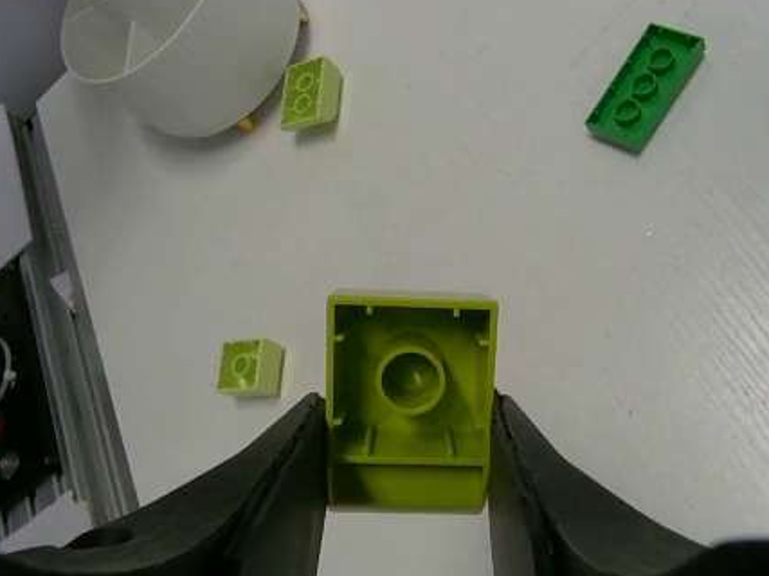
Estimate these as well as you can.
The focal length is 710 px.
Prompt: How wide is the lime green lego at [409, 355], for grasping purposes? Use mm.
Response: 31

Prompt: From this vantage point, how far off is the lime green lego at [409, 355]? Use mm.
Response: 136

